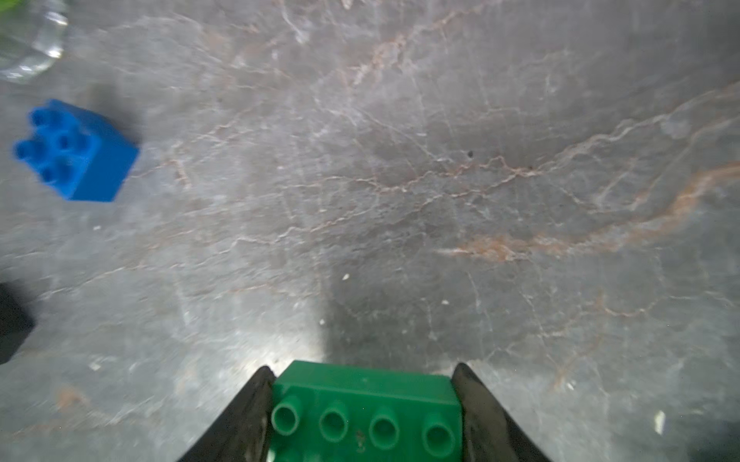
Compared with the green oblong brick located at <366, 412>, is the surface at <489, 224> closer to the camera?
no
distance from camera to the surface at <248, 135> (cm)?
12.6
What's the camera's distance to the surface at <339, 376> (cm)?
9.1
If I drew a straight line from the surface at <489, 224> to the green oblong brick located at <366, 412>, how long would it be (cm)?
8.5
